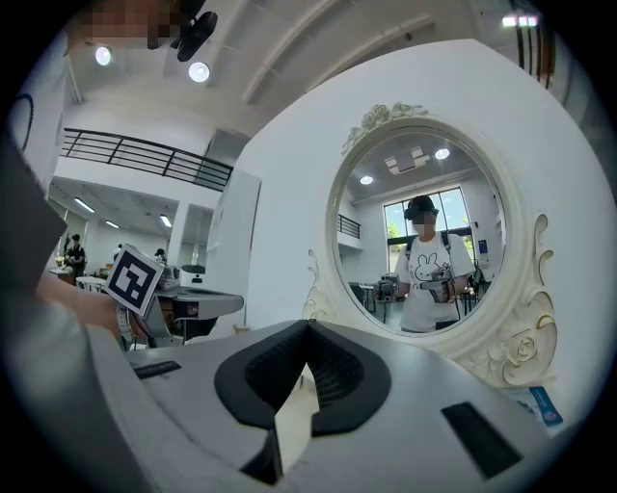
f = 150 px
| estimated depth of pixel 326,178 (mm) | 496 |
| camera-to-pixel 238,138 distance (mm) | 3686 |
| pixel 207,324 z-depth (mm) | 175 |
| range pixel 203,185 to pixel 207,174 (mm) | 320 |
